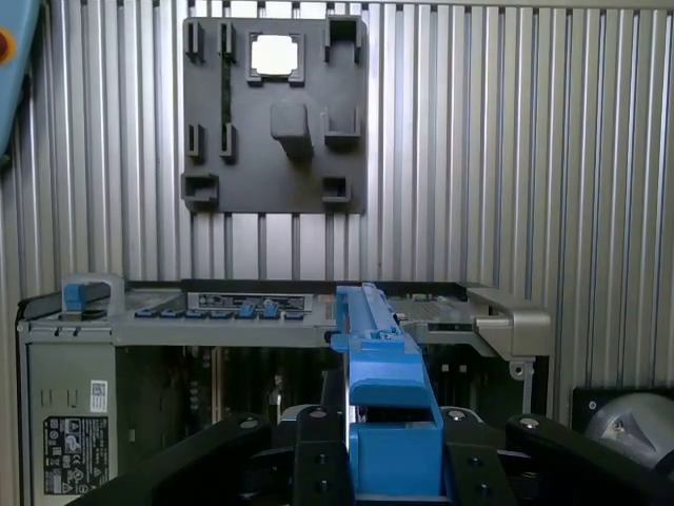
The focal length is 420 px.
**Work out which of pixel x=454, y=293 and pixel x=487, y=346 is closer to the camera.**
Pixel x=487, y=346

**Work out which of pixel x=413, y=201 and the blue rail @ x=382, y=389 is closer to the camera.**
The blue rail @ x=382, y=389

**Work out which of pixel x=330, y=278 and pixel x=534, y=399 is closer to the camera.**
Pixel x=534, y=399

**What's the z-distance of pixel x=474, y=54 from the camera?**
488mm

